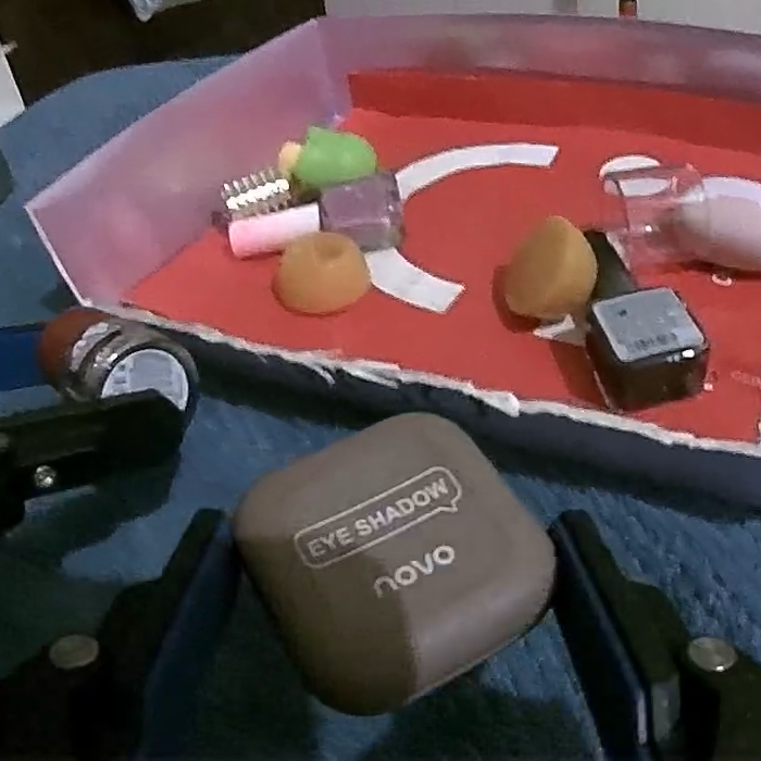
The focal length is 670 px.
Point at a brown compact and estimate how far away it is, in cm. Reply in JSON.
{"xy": [397, 563], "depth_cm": 10.4}
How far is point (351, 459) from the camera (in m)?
0.119
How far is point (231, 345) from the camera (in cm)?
19.6
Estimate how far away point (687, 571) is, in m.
0.156
